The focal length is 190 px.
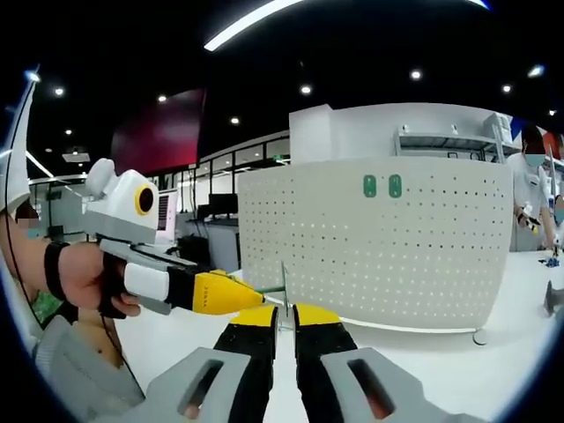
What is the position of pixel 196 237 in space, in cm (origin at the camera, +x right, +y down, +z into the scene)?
(-131.0, 29.2, 251.3)

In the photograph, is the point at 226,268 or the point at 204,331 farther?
the point at 226,268

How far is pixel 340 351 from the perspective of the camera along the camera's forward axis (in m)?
0.06

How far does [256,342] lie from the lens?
0.07m

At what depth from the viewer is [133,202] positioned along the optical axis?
0.12 meters

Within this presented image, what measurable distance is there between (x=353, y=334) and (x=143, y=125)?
1.08 metres

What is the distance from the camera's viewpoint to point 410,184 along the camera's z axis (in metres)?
0.29

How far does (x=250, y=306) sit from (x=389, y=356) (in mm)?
325

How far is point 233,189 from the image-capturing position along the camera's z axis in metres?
4.65

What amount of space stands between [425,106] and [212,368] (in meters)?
3.29

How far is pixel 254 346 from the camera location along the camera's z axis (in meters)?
0.06

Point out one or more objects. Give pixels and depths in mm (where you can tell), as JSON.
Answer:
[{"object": "white perforated mounting plate", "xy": [423, 256], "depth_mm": 282}, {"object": "hook", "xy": [283, 291]}, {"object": "person", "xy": [532, 185]}]

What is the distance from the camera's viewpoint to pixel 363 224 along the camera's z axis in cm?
35.0

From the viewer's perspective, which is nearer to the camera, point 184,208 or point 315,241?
point 315,241

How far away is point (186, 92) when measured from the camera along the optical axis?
0.58 meters

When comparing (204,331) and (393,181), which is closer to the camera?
(393,181)

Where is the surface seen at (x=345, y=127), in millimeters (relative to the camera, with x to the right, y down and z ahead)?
(948, -1432, 2597)

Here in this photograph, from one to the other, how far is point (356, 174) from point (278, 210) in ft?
0.69
